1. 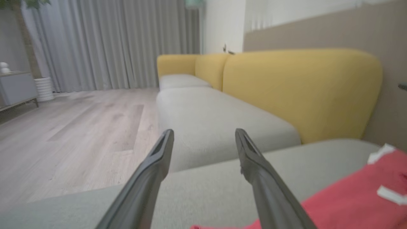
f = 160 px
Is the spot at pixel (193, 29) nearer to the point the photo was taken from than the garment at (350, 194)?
no
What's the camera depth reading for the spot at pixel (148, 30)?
306 cm
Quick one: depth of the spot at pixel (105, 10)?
276 cm
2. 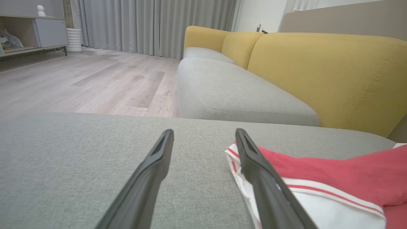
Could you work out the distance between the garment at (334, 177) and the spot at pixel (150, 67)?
249 cm
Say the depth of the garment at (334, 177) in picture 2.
20 cm
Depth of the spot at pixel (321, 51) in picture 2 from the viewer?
73 cm
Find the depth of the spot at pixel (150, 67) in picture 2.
232 cm
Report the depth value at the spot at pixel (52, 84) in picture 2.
127 cm
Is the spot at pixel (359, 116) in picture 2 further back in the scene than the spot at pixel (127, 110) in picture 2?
no
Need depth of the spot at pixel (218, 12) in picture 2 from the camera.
309 cm
